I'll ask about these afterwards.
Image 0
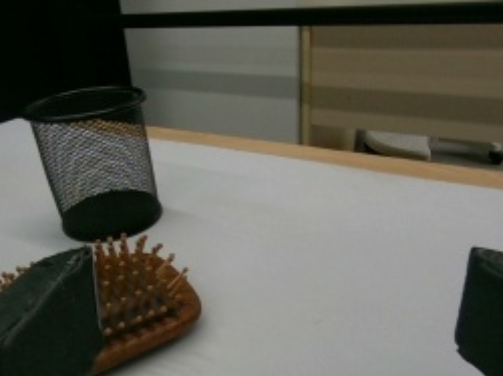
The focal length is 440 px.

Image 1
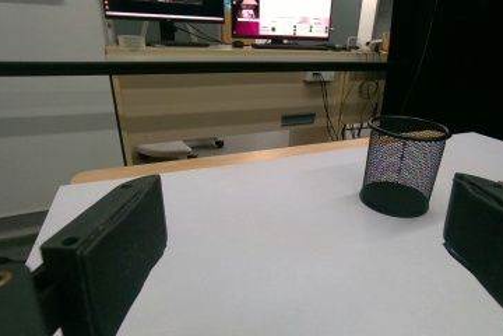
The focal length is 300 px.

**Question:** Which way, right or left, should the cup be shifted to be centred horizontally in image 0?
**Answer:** right

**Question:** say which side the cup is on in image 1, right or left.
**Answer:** right

